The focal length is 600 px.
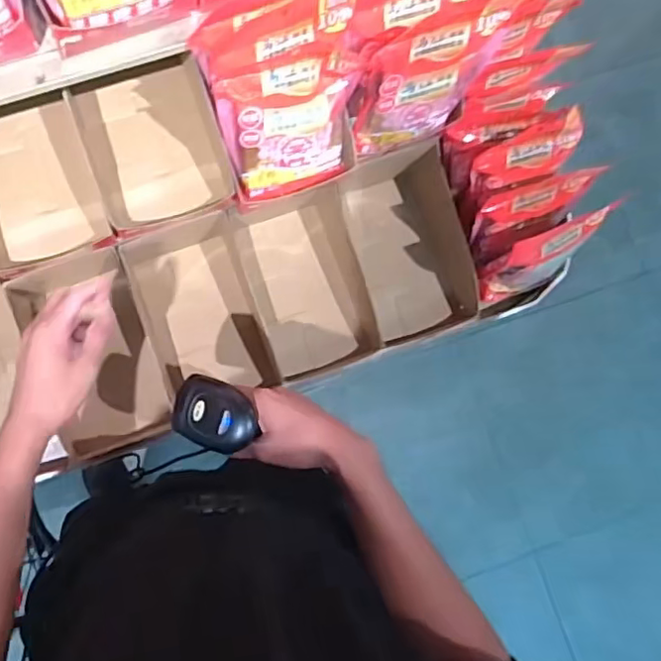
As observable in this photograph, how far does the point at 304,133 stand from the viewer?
26.55 inches

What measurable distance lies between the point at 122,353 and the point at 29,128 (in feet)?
1.091

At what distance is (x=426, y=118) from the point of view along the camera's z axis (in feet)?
2.363

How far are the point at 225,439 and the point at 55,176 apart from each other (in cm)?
39.7

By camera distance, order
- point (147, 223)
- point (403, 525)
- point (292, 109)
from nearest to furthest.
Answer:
point (403, 525), point (292, 109), point (147, 223)

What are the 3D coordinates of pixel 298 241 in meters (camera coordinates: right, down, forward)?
(-0.055, -0.138, 0.913)

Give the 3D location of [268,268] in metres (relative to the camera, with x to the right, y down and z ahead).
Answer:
(-0.101, -0.097, 0.905)

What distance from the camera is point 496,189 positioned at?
838 mm

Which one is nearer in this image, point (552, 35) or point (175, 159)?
point (175, 159)

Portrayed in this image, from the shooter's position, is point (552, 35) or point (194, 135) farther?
point (552, 35)

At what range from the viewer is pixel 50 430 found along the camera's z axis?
50.5cm

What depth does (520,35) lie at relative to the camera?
2.708ft

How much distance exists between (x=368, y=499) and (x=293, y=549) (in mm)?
84

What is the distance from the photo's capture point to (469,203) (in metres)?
0.869

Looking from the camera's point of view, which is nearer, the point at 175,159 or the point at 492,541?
the point at 175,159

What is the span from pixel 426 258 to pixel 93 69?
0.560 meters

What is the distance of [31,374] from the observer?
0.507 meters

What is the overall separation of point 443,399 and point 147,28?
4.256 feet

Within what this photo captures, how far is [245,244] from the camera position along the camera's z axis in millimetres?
885

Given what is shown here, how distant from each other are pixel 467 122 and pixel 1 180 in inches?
23.97

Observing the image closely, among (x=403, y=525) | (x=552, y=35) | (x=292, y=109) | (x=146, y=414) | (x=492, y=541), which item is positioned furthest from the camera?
(x=552, y=35)

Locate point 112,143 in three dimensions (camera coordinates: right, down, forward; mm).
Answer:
(-280, -240, 717)

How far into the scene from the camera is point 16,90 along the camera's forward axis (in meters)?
0.554
